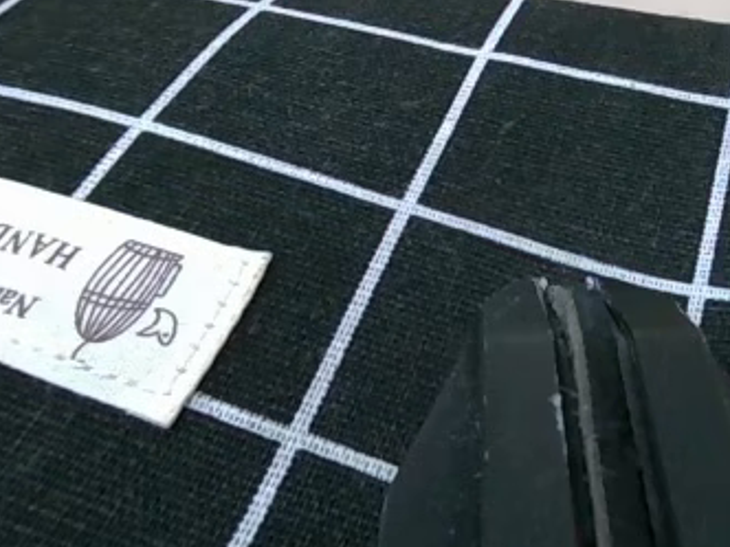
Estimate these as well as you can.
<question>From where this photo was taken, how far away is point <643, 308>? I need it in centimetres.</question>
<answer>Approx. 8.3 centimetres</answer>
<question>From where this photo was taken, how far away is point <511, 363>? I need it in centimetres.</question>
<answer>Approx. 7.5 centimetres</answer>
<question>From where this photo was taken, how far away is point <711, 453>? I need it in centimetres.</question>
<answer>Approx. 6.3 centimetres</answer>
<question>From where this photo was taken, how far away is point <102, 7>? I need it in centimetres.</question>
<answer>Approx. 17.3 centimetres</answer>
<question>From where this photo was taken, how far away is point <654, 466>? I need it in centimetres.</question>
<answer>Approx. 6.2 centimetres</answer>
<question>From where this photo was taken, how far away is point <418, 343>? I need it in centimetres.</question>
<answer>Approx. 10.8 centimetres</answer>
